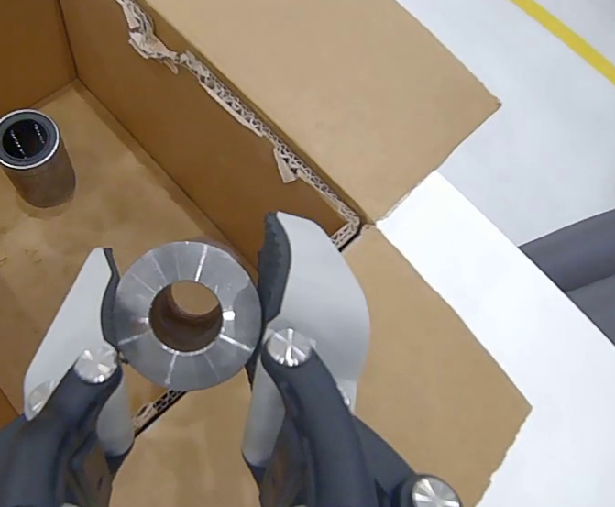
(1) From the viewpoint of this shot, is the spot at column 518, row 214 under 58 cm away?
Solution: No.
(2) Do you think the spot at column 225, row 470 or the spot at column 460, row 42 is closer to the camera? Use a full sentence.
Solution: Between the spot at column 225, row 470 and the spot at column 460, row 42, the one more in the foreground is the spot at column 225, row 470.
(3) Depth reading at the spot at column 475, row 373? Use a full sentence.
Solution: Measured from the camera, the spot at column 475, row 373 is 23.2 cm away.
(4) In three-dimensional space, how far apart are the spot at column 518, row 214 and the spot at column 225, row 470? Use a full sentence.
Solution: As the crow flies, the spot at column 518, row 214 to the spot at column 225, row 470 is 131.6 cm.
